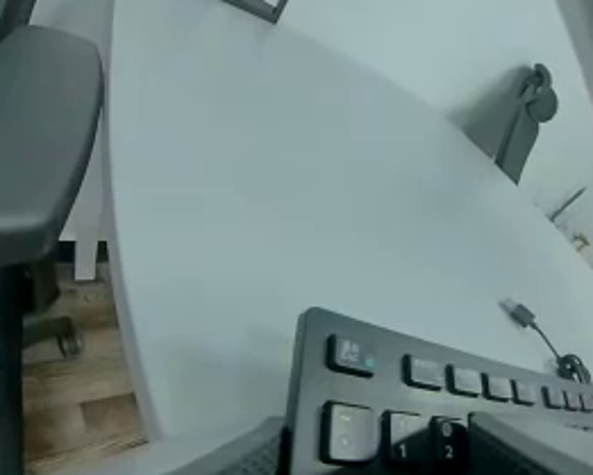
Of pixel [403, 69] and pixel [164, 10], which sits deeper in the scene? pixel [403, 69]
For the keys at [410, 460] and pixel [460, 182], whose distance to the camera is larger? pixel [460, 182]
In terms of distance from the camera, does pixel [355, 417] exceed pixel [173, 346]? Reply YES or NO. NO
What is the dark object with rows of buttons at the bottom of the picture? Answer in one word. Keyboard
Depth estimate for pixel [539, 355], please. Use cm. 22.7
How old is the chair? The photo can't show how old the chair is.
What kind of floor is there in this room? The floor has a brown wood look.
